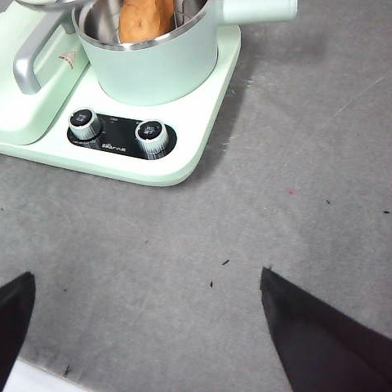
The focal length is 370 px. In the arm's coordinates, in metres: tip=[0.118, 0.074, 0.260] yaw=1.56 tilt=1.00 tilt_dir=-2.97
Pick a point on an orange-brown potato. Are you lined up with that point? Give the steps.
Orange-brown potato: at (145, 19)
Spot straight below the gripper: (222, 387)
Error right in the image: about -0.030 m
Error up in the image: about 0.330 m
Image right, in the arm's axes = (cos(yaw), sin(yaw)) = (cos(1.56), sin(1.56)) = (0.011, 1.000)
Image up, in the arm's axes = (-sin(yaw), cos(yaw)) = (-1.000, 0.011)
Move = error right * image right + error up * image up = -0.030 * (0.011, 1.000) + 0.330 * (-1.000, 0.011) = (-0.330, -0.026) m
New position = tip + move = (0.118, 0.074) + (-0.330, -0.026) = (-0.212, 0.048) m
Distance to move = sqrt((-0.330)^2 + (-0.026)^2) = 0.331 m
Lined up (within 0.02 m)? 0.331 >= 0.02, so no
